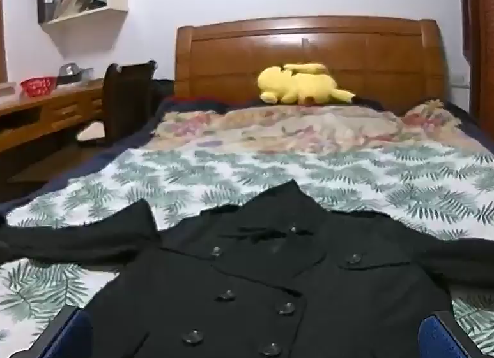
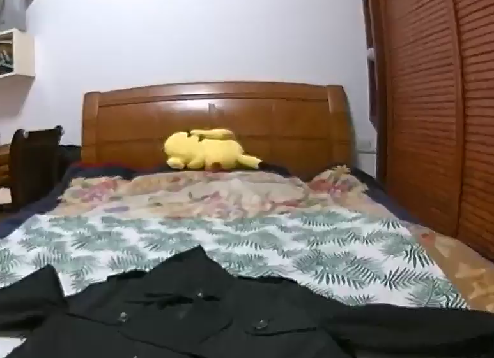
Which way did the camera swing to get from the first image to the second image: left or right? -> right
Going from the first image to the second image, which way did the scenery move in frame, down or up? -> down
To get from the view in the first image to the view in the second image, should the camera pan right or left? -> right
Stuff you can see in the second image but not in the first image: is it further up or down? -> up
